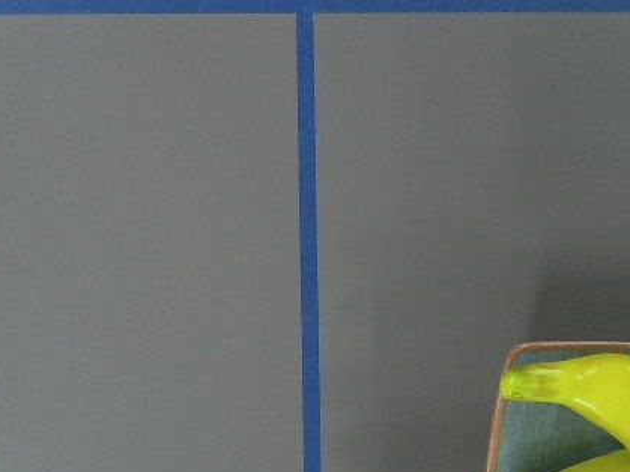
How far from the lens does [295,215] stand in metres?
0.403

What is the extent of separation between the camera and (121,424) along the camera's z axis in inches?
15.56

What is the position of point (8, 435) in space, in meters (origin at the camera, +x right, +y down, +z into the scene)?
(-0.175, 0.114, 0.390)

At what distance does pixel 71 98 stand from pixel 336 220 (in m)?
0.167

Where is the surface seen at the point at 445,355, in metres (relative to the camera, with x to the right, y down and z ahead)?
(0.076, 0.069, 0.411)

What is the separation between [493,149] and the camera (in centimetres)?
41.3

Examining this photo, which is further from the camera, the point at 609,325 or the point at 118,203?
the point at 609,325

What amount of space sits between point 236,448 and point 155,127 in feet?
0.627

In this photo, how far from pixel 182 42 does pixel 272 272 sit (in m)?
0.142

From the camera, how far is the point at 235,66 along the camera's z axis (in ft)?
1.311

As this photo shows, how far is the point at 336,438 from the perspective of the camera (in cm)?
40.6

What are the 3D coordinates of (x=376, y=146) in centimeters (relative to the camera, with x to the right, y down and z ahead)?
(3.6, -5.2, 40.7)

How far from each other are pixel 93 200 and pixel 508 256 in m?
0.242

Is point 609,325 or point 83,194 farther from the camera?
point 609,325

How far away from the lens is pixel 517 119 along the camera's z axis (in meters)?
0.414

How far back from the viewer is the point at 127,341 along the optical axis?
39.5 cm

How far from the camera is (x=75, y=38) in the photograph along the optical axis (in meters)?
0.391

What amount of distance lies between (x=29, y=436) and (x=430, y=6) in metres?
0.339

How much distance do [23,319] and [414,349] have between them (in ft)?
0.740

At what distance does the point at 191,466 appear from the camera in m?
0.399
